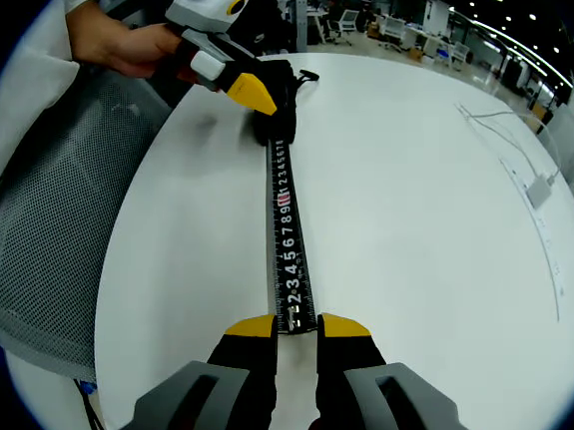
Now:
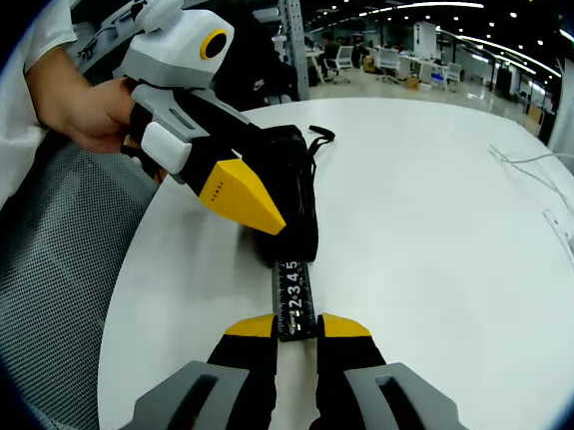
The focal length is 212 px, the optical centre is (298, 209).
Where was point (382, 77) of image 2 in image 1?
[385, 44]
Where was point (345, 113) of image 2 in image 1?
[336, 66]
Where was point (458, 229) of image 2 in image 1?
[407, 145]
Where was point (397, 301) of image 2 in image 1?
[349, 174]
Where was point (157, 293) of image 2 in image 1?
[173, 171]
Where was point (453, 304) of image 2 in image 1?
[395, 187]
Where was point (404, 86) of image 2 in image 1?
[407, 56]
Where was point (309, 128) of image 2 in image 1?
[300, 71]
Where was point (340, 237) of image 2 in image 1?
[313, 135]
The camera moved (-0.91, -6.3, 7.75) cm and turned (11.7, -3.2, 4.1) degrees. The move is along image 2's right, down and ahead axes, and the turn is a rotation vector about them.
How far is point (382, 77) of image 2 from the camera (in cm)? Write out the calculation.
In image 1: (385, 44)
Lens distortion: too large to triangulate
Depth ≈ 343.7 cm
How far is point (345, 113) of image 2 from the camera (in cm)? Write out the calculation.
In image 1: (336, 66)
Lens distortion: too large to triangulate
Depth ≈ 36.8 cm
